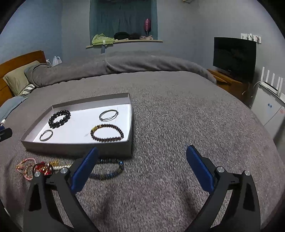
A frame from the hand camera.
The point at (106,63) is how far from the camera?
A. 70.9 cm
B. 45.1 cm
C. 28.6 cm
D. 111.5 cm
A
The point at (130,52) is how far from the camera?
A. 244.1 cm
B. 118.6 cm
B
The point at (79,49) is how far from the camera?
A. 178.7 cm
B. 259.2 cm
A
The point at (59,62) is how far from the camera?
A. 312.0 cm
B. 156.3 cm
B
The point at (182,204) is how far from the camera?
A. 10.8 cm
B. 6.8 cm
A
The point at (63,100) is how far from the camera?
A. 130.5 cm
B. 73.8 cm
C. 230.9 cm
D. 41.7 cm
D
